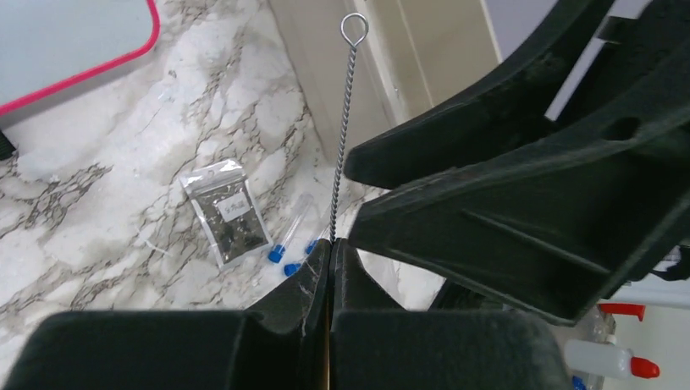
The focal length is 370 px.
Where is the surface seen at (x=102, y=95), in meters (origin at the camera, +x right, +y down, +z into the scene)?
(-0.200, -0.082, 0.306)

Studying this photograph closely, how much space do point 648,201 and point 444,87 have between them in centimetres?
40.8

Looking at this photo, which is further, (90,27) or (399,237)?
(90,27)

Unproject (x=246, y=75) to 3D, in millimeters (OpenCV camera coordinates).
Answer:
(-103, -125, 387)

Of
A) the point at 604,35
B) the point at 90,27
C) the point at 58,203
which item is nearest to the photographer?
the point at 604,35

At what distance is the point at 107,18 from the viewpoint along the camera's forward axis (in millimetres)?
265

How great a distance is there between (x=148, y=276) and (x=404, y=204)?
0.279 meters

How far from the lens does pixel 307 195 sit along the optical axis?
41.4 centimetres

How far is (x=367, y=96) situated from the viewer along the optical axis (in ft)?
1.082

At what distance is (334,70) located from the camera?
352 millimetres

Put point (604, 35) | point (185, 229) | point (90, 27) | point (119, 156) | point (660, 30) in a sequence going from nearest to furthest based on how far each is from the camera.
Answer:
point (660, 30) < point (604, 35) < point (90, 27) < point (119, 156) < point (185, 229)

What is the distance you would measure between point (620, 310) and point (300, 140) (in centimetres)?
90.8

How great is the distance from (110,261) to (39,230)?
51 mm

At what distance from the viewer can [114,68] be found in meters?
0.314

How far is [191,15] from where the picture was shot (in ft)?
1.182

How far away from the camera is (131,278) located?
30.2 cm

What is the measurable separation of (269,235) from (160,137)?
0.136 meters

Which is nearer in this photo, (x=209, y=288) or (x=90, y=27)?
(x=90, y=27)

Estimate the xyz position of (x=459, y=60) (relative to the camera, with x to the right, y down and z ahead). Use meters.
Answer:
(0.143, -0.168, 0.455)

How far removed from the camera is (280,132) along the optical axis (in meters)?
0.404

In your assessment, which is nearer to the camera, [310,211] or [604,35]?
[604,35]

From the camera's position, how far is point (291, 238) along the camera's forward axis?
393 mm

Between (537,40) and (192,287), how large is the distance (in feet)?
1.041
